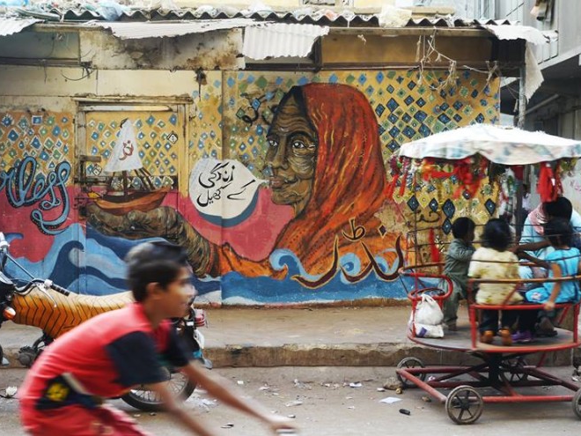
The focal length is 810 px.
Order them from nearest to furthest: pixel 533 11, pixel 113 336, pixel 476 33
pixel 113 336 → pixel 476 33 → pixel 533 11

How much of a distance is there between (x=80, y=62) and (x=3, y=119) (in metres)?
1.18

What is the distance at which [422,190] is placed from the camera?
10061 mm

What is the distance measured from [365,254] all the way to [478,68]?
2.67 m

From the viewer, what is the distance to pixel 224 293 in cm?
1003

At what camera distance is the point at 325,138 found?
9.97 metres

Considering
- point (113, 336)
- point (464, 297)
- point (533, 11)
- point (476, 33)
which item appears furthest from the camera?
point (533, 11)

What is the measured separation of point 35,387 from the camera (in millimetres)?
2998

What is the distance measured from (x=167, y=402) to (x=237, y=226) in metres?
7.01

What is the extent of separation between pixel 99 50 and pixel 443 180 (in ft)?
14.5

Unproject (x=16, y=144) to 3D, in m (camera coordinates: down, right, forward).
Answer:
(-0.90, -3.34, 9.82)

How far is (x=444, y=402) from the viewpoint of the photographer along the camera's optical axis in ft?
21.3

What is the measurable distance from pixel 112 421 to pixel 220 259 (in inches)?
270

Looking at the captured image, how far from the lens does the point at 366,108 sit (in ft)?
32.8

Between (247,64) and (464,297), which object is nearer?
(464,297)

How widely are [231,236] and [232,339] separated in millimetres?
1949

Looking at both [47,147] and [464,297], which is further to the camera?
[47,147]

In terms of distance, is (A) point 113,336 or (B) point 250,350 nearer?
(A) point 113,336

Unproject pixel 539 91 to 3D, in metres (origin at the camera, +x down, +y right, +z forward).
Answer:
(-2.79, 5.48, 17.96)

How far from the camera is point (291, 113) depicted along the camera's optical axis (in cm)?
998

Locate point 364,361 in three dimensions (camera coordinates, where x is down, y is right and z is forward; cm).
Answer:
(143, 73, 812)

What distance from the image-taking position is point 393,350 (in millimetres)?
8136

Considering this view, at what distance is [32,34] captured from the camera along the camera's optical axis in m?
9.67
